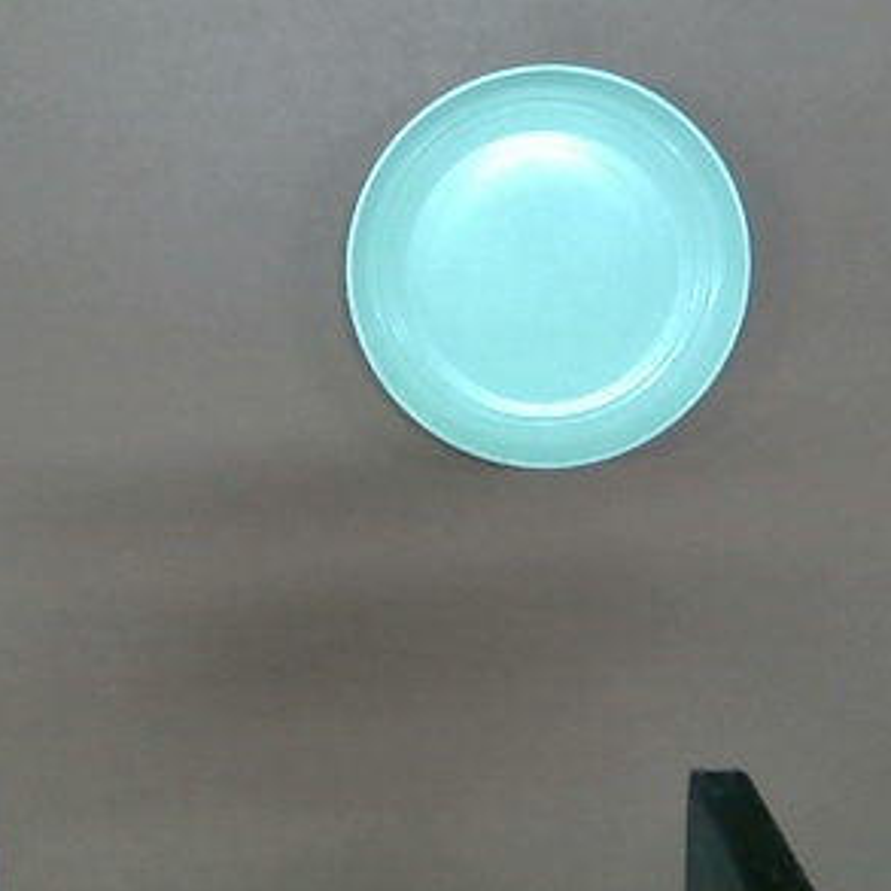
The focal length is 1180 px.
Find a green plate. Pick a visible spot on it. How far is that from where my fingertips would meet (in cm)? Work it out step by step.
Where the fingertips would meet: at (343, 796), depth ≈ 16.4 cm
Green plate: at (545, 244), depth ≈ 59.1 cm
Ahead = object depth − fingertip depth = 59.1 − 16.4 = 42.7 cm
Right of the fingertips ≈ 7.5 cm
Down from the fingertips ≈ -11.5 cm
Straight-line distance = √(ahead² + right² + down²) = √(42.7² + 7.5² + (-11.5)²) = 44.9 cm
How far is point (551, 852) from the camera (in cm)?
64.2
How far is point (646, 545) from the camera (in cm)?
62.0
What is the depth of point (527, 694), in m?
0.629
